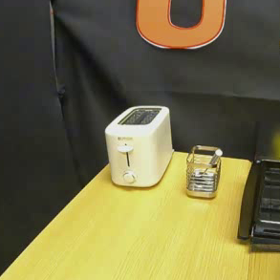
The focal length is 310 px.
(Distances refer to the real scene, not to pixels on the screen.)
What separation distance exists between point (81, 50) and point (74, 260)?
69.5 centimetres

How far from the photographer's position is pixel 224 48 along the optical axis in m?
0.806

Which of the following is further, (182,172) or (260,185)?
(182,172)

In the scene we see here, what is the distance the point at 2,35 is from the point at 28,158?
421 mm

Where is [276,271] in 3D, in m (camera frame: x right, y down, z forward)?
(0.208, 0.237, 0.405)

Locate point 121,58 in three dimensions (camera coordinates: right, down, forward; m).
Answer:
(-0.064, -0.275, 0.891)

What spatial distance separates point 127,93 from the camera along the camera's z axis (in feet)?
3.045

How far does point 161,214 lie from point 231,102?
0.447m

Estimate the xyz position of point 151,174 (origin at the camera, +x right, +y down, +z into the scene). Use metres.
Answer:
(0.024, 0.085, 0.666)

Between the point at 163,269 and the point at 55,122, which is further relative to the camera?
the point at 55,122

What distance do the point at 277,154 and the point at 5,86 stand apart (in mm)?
730

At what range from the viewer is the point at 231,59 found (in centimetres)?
80.9

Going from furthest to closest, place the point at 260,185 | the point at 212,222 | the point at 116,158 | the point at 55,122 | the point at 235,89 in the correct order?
the point at 55,122
the point at 235,89
the point at 116,158
the point at 212,222
the point at 260,185

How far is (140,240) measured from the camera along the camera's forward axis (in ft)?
1.692

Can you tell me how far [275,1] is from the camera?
27.88 inches

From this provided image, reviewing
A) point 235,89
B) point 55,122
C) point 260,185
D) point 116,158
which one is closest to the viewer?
point 260,185

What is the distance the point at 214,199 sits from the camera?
61.8 cm

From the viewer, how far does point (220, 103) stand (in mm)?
859

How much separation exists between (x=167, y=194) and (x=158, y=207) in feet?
0.189

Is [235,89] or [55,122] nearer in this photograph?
[235,89]

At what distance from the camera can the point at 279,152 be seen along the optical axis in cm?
43.4

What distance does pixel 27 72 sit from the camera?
2.798ft

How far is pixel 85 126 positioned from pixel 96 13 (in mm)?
411
